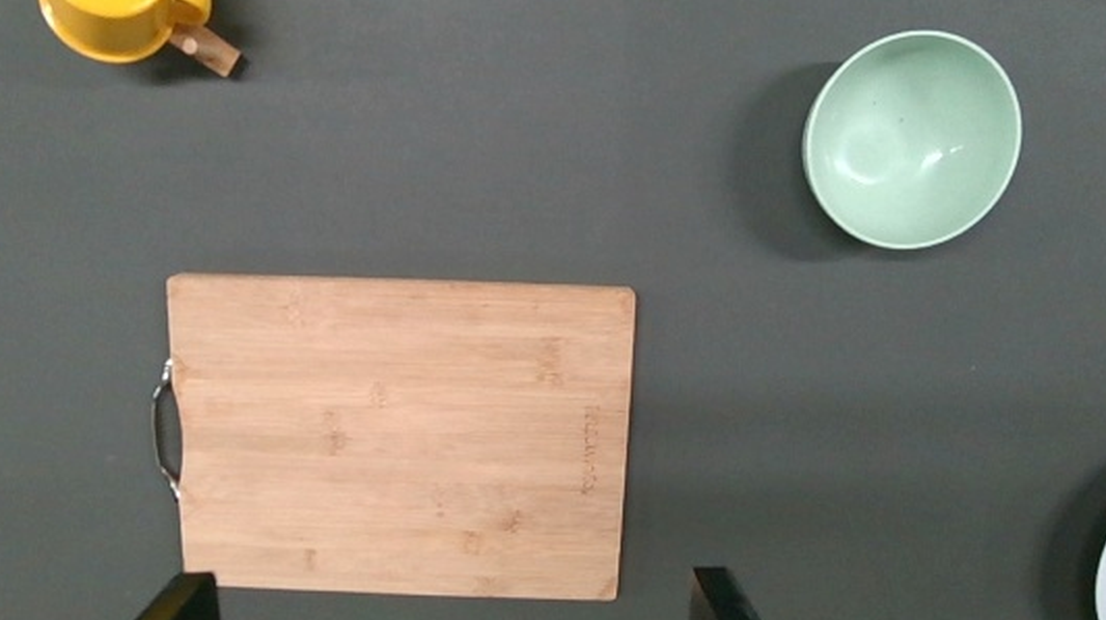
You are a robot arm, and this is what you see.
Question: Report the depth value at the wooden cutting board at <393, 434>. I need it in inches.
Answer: The wooden cutting board at <393, 434> sits about 23.2 inches away.

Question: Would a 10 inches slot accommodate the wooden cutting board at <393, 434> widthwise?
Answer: No

